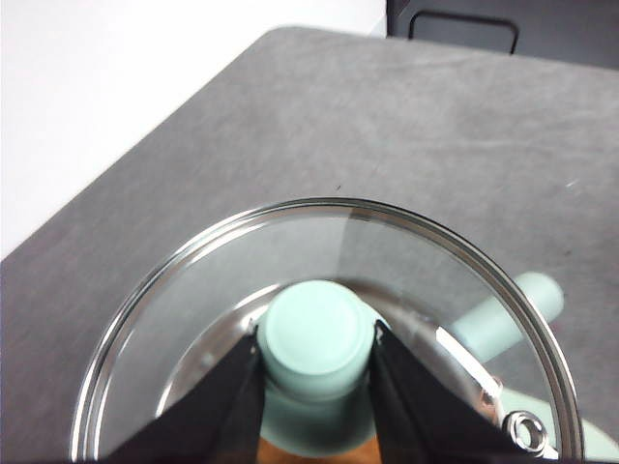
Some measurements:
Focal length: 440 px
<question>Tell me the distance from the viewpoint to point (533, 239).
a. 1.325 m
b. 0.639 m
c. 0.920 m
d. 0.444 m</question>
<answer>d</answer>
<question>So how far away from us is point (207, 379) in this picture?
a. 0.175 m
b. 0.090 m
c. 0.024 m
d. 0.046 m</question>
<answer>b</answer>
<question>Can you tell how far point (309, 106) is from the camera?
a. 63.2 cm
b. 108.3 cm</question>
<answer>a</answer>
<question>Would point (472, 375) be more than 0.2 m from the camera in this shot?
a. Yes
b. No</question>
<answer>b</answer>
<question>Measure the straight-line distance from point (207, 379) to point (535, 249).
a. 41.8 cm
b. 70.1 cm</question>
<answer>a</answer>
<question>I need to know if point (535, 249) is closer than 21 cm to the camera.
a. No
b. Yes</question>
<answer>a</answer>
